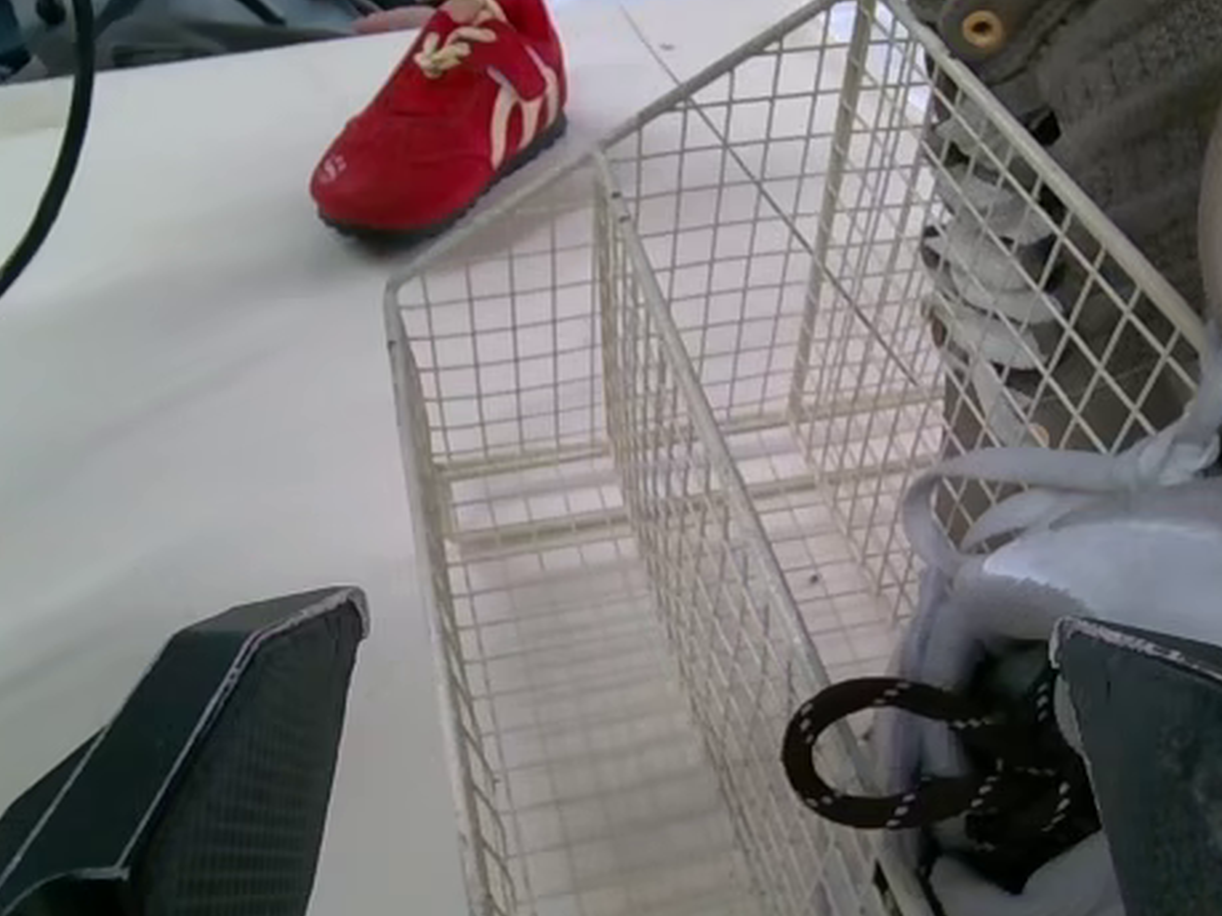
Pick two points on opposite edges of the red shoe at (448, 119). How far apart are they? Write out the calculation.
Actual span ≈ 7.0 cm
Edge pixels: (390, 79), (517, 167)
Span in pixels = sqrt((517 - 390)^2 + (167 - 79)^2) = 155 px
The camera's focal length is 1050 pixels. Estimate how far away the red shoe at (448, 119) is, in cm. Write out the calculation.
Distance = focal length * actual span / span in pixels = 1050 * 7.0 / 155 = 47.4 cm
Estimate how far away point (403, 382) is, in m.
0.289
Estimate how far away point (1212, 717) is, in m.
0.077
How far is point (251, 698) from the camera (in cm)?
7.3
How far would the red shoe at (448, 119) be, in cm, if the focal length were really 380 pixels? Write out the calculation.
Distance = focal length * actual span / span in pixels = 380 * 7.0 / 155 = 17.2 cm
